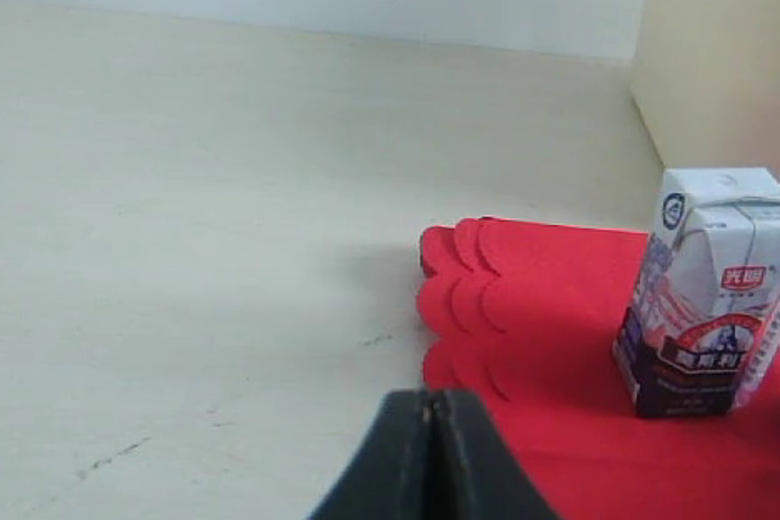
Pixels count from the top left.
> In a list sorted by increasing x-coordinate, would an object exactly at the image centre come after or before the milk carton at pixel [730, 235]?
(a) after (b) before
(b) before
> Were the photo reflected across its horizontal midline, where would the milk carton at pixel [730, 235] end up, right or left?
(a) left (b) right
(b) right
